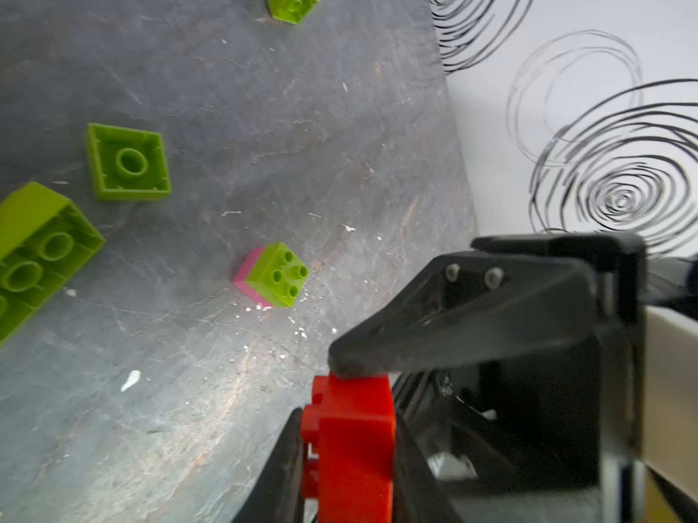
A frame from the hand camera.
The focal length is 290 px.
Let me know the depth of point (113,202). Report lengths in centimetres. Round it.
17 centimetres
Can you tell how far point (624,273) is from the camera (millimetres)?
97 millimetres
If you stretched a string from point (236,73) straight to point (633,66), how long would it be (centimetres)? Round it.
62 centimetres
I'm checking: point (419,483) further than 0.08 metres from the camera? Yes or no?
No
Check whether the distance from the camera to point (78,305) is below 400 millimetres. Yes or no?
Yes
